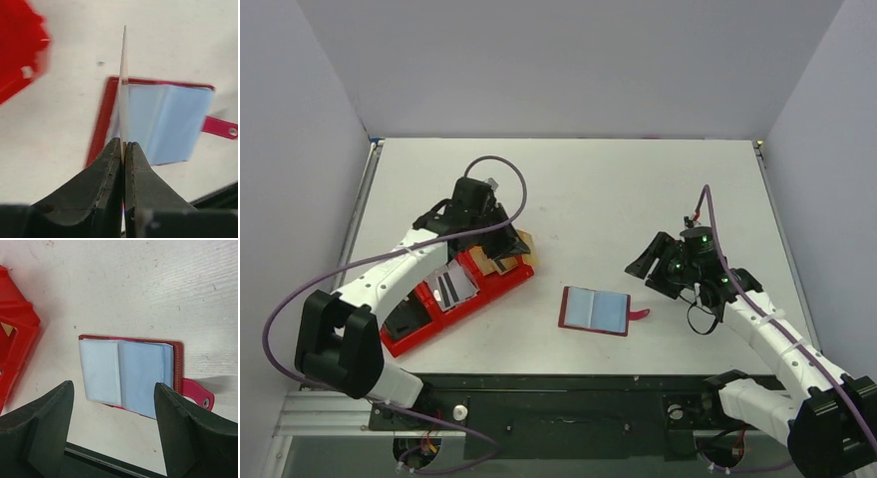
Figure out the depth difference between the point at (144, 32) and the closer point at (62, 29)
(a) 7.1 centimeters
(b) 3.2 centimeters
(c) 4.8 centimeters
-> c
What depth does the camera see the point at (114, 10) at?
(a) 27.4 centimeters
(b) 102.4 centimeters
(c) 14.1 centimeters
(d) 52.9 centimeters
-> a
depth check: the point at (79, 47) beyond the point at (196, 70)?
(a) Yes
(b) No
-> b
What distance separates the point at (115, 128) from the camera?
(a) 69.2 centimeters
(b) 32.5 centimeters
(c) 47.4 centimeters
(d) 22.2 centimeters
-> b
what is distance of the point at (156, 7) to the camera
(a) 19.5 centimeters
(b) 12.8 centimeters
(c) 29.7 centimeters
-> c
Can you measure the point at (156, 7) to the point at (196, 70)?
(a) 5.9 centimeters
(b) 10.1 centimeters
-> b
